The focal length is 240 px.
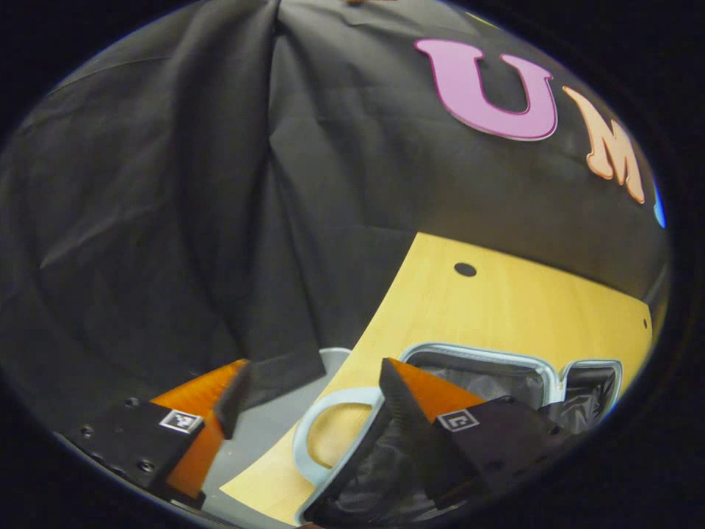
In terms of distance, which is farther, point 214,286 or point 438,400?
point 214,286

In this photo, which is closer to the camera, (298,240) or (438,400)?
(438,400)

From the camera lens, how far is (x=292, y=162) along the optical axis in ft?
1.665

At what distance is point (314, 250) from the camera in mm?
688

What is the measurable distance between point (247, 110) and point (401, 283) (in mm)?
515

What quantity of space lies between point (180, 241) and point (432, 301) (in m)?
0.495

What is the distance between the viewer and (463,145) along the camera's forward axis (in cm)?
40.0

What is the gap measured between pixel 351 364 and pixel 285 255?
42.0 centimetres

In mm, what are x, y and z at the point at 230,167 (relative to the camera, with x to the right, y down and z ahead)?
(-242, -230, 397)

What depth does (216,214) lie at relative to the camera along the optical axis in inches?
16.59

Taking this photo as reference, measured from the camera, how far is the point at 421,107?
37.4 cm

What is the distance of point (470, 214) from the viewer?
504 millimetres

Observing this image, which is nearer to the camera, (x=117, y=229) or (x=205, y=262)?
(x=117, y=229)

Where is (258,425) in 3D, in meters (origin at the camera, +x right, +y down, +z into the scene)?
(-0.365, 0.784, 0.721)

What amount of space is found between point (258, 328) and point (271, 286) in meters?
0.172

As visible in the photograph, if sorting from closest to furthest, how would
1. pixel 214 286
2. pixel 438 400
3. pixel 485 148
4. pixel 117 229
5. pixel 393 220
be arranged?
pixel 438 400, pixel 117 229, pixel 485 148, pixel 214 286, pixel 393 220

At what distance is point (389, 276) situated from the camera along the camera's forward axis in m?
0.715

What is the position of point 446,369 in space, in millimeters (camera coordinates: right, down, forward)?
(114, 134, 231)

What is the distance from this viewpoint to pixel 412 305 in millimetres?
391

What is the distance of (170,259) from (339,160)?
460 millimetres

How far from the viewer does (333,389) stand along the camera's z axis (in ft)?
0.831

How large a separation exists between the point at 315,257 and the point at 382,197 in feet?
0.949

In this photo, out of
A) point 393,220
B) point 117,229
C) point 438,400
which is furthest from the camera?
point 393,220
